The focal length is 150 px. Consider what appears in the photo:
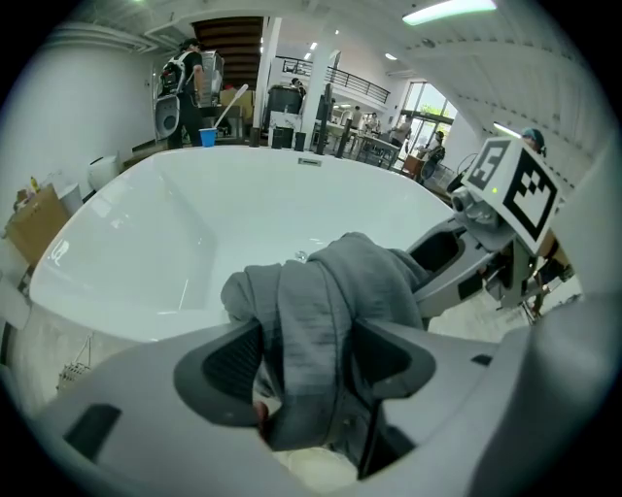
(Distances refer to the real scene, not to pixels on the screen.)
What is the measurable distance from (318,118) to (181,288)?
3241 mm

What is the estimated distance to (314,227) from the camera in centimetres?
81.5

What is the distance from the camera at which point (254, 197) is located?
64.3 cm

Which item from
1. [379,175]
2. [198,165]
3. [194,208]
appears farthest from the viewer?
[379,175]

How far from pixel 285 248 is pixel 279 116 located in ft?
6.664

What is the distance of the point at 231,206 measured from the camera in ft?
2.096

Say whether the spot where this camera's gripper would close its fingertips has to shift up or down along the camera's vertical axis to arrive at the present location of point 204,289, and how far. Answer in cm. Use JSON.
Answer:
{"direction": "down", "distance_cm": 12.1}

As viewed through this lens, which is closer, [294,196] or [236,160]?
[236,160]

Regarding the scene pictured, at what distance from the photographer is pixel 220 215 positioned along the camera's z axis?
25.33 inches

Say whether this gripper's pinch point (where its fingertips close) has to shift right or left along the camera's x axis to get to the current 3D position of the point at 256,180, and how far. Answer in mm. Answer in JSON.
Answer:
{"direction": "left", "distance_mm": 242}

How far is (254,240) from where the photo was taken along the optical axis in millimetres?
758

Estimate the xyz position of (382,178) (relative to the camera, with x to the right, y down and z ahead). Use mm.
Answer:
(407, -388, 712)

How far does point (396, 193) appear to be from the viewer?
0.767m

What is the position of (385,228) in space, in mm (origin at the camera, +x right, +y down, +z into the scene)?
(489, -125, 865)

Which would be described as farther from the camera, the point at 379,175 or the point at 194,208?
the point at 379,175

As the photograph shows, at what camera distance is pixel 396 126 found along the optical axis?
10.419 feet

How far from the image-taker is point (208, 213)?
61.8 centimetres

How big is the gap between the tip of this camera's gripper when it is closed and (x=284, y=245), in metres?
0.690

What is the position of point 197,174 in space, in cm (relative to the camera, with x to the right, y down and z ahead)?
(-48.0, -32.2, 50.6)

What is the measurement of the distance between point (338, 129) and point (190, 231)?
2673 mm

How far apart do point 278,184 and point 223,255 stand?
434 mm

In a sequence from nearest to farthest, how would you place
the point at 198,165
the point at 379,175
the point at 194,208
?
the point at 198,165 → the point at 194,208 → the point at 379,175

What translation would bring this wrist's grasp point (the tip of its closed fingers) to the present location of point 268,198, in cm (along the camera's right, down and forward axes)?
(-19.8, -29.1, 55.5)

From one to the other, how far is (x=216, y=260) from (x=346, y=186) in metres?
0.741

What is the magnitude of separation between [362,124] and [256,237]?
16.717 ft

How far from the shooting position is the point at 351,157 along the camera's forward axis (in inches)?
113.75
